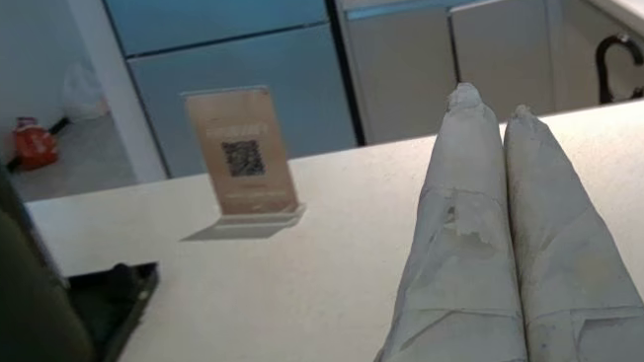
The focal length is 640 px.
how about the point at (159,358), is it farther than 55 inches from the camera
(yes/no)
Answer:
no
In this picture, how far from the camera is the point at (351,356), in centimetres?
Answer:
50.4 centimetres
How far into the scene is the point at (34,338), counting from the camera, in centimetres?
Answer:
50.8 centimetres
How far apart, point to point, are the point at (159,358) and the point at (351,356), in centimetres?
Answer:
16.8 centimetres
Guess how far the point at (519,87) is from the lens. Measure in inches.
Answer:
79.5 inches
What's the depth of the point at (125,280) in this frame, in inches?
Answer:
24.6 inches
